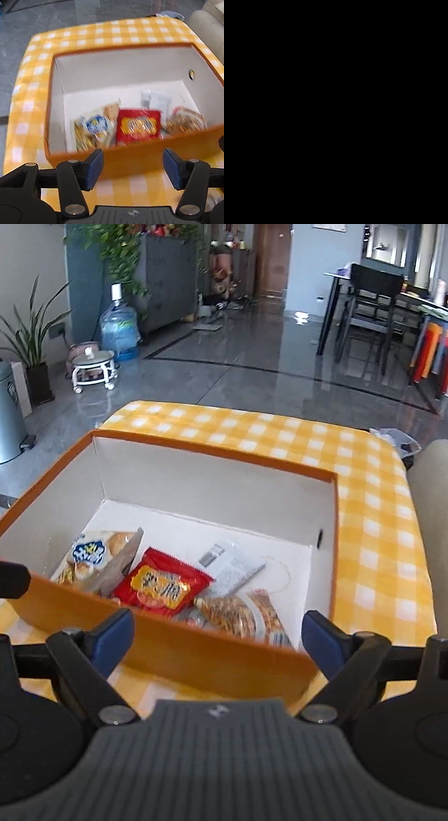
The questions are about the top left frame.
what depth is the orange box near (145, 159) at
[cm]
Seen from the camera, the orange box near (145, 159) lies at a depth of 26.1 cm.
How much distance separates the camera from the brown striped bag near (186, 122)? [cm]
Seen from the camera, the brown striped bag near (186, 122) lies at a depth of 31.5 cm.
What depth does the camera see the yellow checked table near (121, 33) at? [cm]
From the lens, the yellow checked table near (121, 33) is about 58.8 cm away.
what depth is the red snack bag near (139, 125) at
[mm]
The estimated depth of the red snack bag near (139, 125) from the camera is 338 mm.
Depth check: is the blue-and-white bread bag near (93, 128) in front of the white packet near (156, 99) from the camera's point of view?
yes
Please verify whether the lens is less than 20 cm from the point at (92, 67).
no
